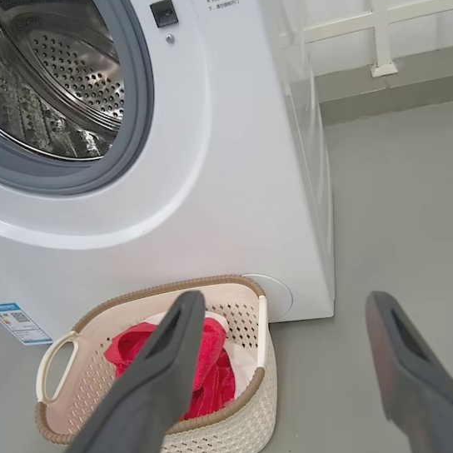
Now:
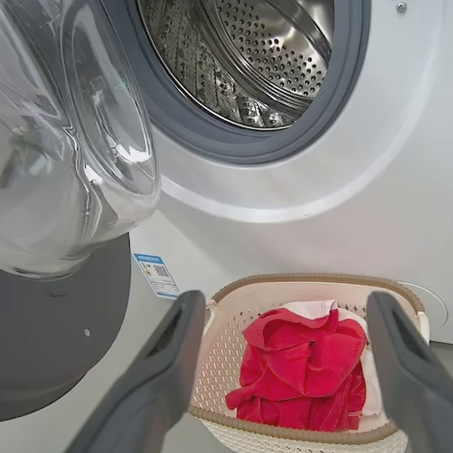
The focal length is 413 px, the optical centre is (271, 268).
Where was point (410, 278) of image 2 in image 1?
[252, 269]
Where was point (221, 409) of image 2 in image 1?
hidden
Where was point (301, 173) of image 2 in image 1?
[130, 194]
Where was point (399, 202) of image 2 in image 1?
[219, 205]
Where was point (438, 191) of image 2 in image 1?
[247, 189]
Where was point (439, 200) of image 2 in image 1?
[250, 197]
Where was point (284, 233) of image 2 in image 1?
[130, 253]
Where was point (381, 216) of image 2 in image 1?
[209, 219]
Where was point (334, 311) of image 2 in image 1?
hidden
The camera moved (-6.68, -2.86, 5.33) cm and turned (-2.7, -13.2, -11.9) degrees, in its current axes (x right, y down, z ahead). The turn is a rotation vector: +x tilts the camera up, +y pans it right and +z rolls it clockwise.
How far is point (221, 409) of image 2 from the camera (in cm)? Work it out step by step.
Match in image 1: hidden, so can't triangulate
Depth by eye ~ 54.0 cm
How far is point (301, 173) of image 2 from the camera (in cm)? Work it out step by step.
Match in image 1: (130, 194)
Lens distortion: small
Without the rotation = (130, 194) rotated by (2.7, 13.2, 11.9) degrees = (248, 161)
Parallax in x = 248 - 301 = -53 px
Pixels from centre = 248 - 271 = -23 px
Depth = (focal length * move right - pixels from centre * move ahead) / parallax = (413 * (-6.68) - (-23) * 5.33) / (-53) = (-2758.84 - (-122.59)) / (-53) = -2636.25 / (-53) = 49.7 cm
